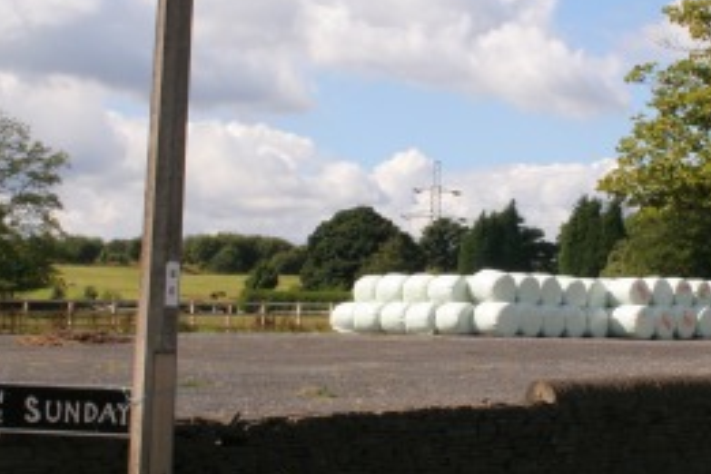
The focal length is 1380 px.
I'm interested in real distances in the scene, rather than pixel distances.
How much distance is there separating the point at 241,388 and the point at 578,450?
11644mm

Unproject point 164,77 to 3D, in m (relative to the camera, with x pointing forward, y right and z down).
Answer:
(11.05, -1.48, -1.24)

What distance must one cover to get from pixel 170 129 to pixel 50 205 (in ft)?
229

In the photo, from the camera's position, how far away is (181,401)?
71.8 feet

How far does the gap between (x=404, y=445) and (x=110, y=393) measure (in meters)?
3.44

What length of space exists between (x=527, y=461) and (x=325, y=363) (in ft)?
67.8

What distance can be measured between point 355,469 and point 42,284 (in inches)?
2698

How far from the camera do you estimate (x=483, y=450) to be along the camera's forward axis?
14.1 m

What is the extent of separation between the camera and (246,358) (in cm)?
3688

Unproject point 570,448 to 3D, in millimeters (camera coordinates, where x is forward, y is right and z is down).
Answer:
(14758, 2336, 2295)

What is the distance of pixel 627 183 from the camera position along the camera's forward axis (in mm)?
18706

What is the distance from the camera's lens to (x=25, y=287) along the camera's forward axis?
78.5m

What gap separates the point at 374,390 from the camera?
25.2 m

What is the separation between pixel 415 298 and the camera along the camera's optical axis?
201ft

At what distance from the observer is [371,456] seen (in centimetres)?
1322

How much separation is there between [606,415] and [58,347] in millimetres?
27784

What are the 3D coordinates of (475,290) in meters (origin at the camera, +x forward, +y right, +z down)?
(58.67, 5.14, 2.28)

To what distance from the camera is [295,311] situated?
63.7 meters
